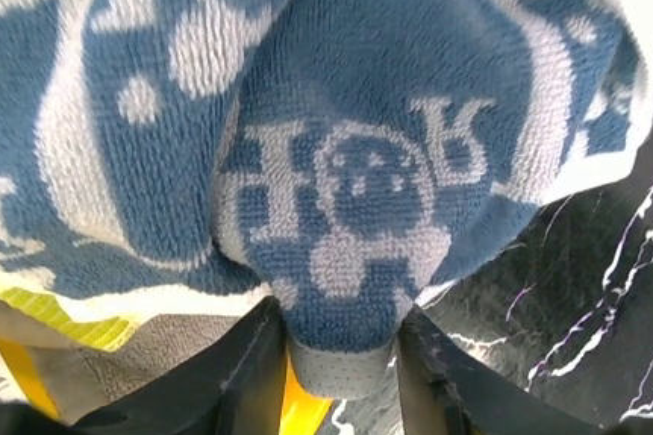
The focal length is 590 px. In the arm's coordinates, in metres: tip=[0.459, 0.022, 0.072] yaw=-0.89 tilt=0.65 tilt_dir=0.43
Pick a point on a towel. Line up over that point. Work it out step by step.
Towel: pixel (176, 91)
Going straight down, the gripper lands at: (341, 318)
Error right in the picture ≈ -0.035 m
Error up in the picture ≈ 0.055 m
Picture right, in the arm's axes = (cos(yaw), sin(yaw)) = (cos(-0.89), sin(-0.89)) = (0.629, -0.777)
Picture up, in the arm's axes = (-sin(yaw), cos(yaw)) = (0.777, 0.629)
Move = error right · picture right + error up · picture up = -0.035 · (0.629, -0.777) + 0.055 · (0.777, 0.629) = (0.021, 0.062) m
Goal = tip + move = (0.459, 0.022) + (0.021, 0.062) = (0.480, 0.084) m
Length of the move = √(0.021² + 0.062²) = 0.065 m
Lined up before the move (within 0.02 m)? 0.065 ≥ 0.02, so no
